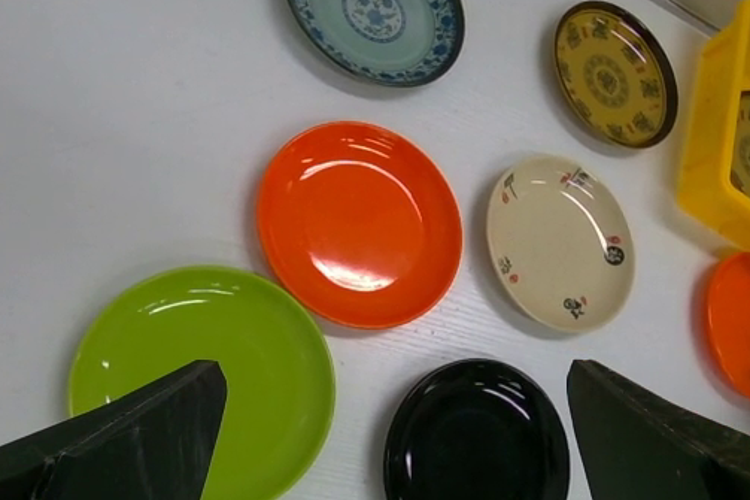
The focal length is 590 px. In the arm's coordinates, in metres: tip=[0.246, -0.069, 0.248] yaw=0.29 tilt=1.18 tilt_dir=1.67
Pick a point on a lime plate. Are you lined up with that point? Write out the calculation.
Lime plate: pixel (263, 390)
Spot straight below the gripper: (249, 421)
Error right in the picture ≈ 0.008 m
Error up in the picture ≈ 0.020 m
Picture right, in the arm's axes = (cos(yaw), sin(yaw)) = (cos(0.29), sin(0.29)) = (0.958, 0.286)
Picture up, in the arm's axes = (-sin(yaw), cos(yaw)) = (-0.286, 0.958)
Move = error right × picture right + error up × picture up = 0.008 × (0.958, 0.286) + 0.020 × (-0.286, 0.958) = (0.002, 0.021) m
Goal = tip + move = (0.246, -0.069) + (0.002, 0.021) = (0.248, -0.048) m
Distance to move = √(0.002² + 0.021²) = 0.021 m
Lined up (within 0.02 m)? 0.021 ≥ 0.02, so no
